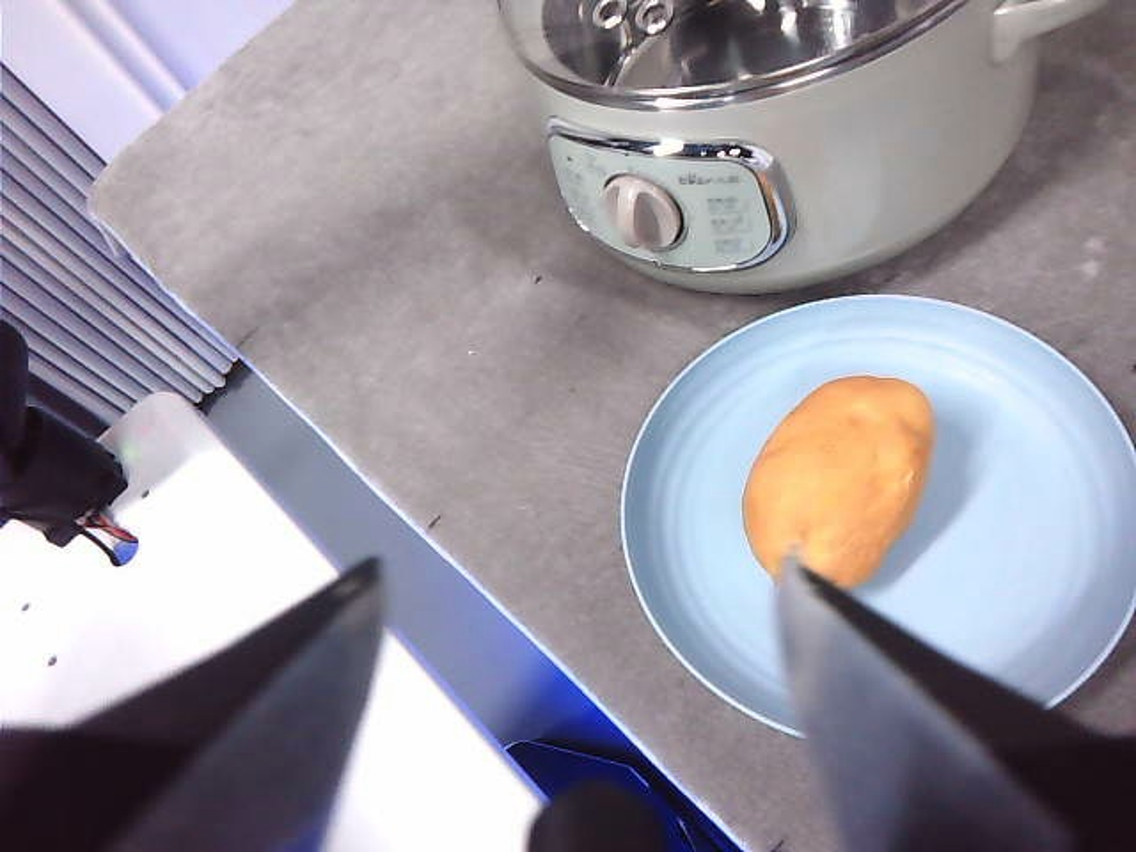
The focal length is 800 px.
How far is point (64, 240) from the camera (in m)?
1.30
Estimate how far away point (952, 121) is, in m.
0.33
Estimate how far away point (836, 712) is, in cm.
10.7
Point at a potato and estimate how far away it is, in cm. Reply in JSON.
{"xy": [838, 474], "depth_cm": 29.5}
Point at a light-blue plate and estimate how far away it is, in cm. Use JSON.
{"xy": [1012, 572], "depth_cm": 31.1}
